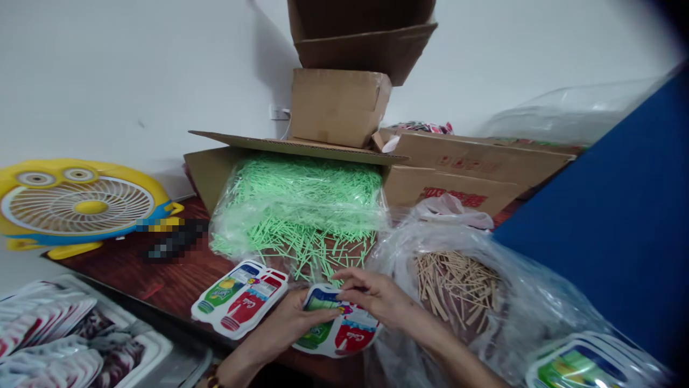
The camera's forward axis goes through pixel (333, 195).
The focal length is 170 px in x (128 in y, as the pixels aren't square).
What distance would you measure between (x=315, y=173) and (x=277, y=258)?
1.200ft

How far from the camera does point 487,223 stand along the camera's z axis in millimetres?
527

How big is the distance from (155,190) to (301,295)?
52.9 centimetres

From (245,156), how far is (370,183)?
44.7cm

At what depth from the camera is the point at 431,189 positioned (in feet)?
2.182

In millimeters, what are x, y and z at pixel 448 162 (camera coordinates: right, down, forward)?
(393, -148, 579)

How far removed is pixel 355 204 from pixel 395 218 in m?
0.136

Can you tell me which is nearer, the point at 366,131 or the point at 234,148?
the point at 234,148

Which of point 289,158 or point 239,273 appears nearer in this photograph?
point 239,273

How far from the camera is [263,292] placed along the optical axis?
1.156ft

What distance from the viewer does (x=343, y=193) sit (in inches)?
22.62

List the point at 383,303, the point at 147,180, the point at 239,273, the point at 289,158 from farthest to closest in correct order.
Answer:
the point at 289,158
the point at 147,180
the point at 239,273
the point at 383,303

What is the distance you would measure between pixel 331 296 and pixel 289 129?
1.039 m

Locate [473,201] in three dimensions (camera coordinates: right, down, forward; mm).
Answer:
(549, 34, 662)

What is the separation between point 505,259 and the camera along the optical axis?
0.427 m

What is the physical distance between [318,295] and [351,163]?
1.757 feet

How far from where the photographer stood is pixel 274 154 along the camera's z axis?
646 millimetres

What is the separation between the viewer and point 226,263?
430mm

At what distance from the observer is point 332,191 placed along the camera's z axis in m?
0.564

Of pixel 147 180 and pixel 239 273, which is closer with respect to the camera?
pixel 239 273

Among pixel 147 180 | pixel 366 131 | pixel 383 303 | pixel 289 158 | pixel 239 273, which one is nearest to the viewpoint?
pixel 383 303

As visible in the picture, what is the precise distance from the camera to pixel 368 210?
56.0cm

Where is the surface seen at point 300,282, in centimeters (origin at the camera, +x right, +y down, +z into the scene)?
(-7.6, 26.6, 38.8)
